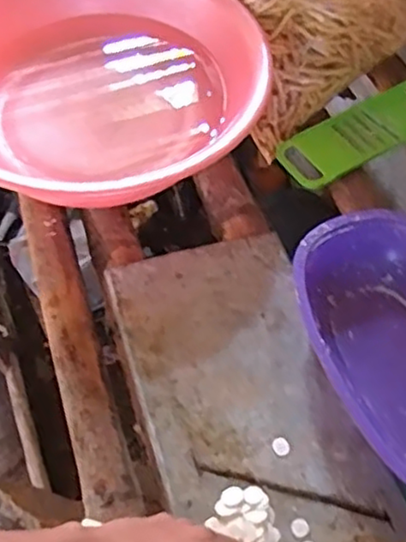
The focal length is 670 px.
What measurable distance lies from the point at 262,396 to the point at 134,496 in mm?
151

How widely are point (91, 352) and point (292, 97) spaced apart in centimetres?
41.4

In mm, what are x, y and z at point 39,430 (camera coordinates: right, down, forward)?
(-364, 347, 1525)

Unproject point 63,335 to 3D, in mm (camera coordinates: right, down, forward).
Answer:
(-144, 64, 695)

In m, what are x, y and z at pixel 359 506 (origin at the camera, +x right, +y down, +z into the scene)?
(0.136, 0.204, 0.627)

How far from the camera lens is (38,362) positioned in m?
1.595

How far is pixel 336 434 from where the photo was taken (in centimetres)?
66.2

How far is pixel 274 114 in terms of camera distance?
86.3cm

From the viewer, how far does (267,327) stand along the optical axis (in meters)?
0.711

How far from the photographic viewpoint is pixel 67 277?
28.55 inches

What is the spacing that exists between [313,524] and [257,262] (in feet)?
0.896

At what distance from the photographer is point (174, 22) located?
87.8 centimetres

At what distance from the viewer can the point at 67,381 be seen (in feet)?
2.215

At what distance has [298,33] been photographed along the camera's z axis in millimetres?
821

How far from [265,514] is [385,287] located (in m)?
0.286

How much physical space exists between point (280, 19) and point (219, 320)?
0.391m

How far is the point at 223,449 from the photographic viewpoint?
25.08 inches
